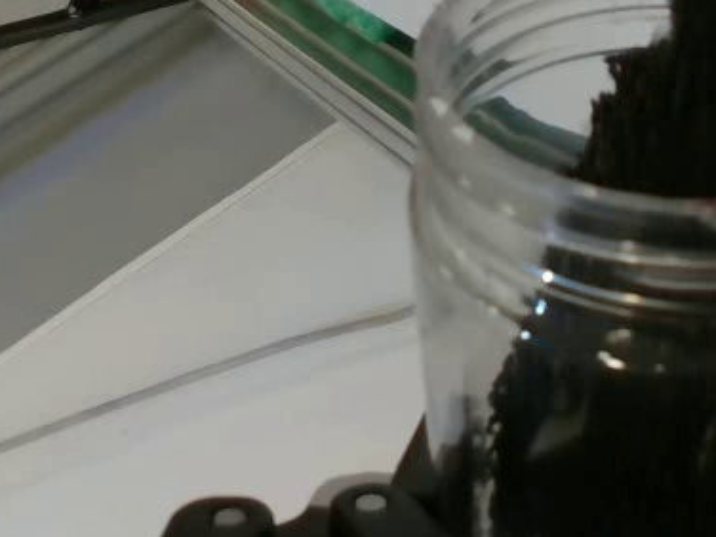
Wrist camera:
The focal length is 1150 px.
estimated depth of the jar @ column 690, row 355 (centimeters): 11.8
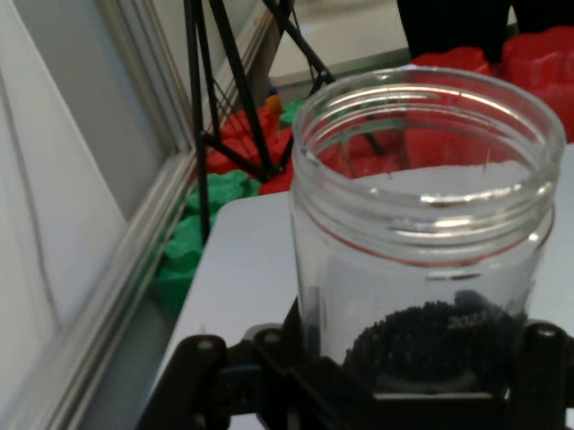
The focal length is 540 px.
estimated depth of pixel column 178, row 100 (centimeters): 115.7
